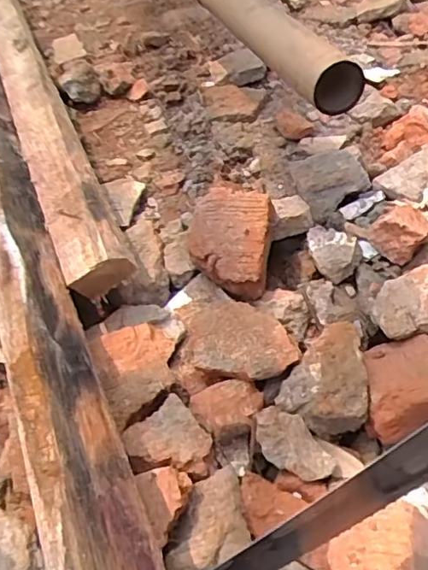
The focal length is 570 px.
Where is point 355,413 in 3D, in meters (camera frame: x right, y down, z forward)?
(0.118, 0.106, 0.477)

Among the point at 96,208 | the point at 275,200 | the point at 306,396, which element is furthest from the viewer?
the point at 275,200

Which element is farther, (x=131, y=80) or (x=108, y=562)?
(x=131, y=80)

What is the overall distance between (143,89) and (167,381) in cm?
46.6

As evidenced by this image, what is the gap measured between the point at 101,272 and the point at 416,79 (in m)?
0.536

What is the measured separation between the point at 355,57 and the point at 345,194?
0.329 meters

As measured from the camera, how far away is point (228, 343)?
530 mm

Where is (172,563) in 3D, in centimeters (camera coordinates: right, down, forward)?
(-2.9, 19.9, 42.8)

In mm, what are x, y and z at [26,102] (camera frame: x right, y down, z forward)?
(-238, -232, 715)

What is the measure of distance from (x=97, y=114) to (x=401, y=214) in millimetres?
468

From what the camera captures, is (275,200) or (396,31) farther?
(396,31)

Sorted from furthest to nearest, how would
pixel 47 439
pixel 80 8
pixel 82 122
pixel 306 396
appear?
pixel 80 8 > pixel 82 122 > pixel 306 396 > pixel 47 439

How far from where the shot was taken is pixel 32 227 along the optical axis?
0.574m

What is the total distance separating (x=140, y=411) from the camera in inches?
19.67

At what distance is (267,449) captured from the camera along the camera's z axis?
49.4 centimetres

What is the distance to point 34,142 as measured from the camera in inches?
26.16

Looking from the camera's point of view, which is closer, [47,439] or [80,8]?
[47,439]

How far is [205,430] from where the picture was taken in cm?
49.0

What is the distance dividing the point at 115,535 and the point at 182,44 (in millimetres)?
756

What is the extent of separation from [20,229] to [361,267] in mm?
345

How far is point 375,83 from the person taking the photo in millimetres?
762

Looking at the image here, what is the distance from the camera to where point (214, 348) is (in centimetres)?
53.1

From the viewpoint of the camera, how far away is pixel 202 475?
0.482 meters
